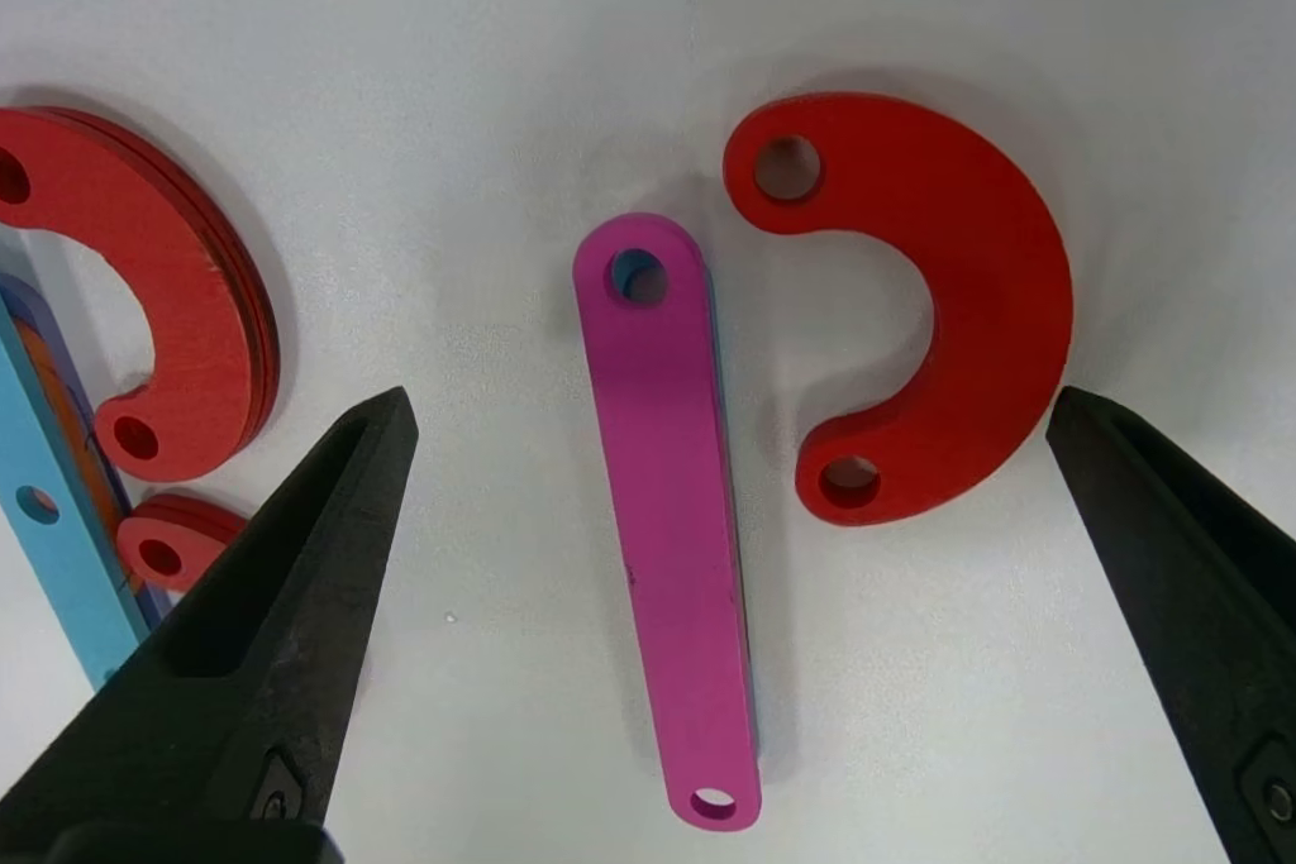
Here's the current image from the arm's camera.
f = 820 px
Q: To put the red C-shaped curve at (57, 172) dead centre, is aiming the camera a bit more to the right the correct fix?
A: No
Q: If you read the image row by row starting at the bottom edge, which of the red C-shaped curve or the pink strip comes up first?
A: The pink strip
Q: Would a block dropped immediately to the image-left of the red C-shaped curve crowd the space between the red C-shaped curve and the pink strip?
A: No
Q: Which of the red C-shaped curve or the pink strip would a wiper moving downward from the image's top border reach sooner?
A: The red C-shaped curve
